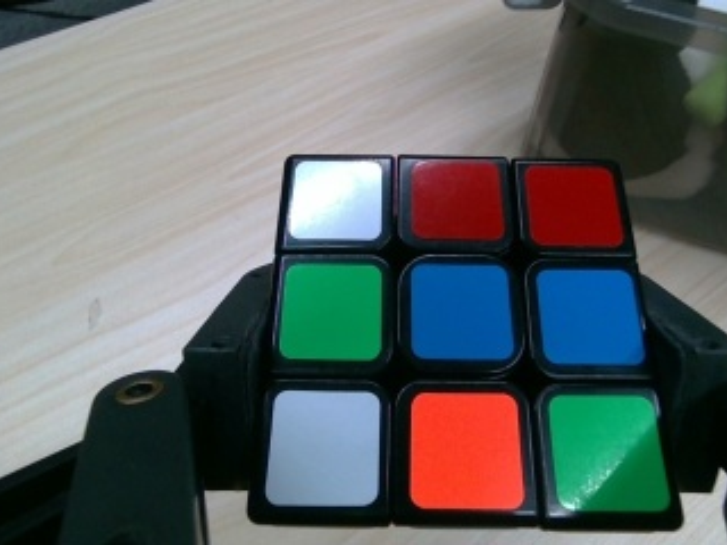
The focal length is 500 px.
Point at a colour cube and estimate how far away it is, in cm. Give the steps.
Pixel: (460, 400)
Endpoints: (274, 338), (644, 344)
Apparent size = sqrt((644 - 274)^2 + (344 - 338)^2) = 370 px
True size: about 5.8 cm
Depth = focal length * true size / apparent size = 500 * 5.8 / 370 = 7.8 cm
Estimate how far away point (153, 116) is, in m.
0.302
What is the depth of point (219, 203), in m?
0.274
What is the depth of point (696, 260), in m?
0.269
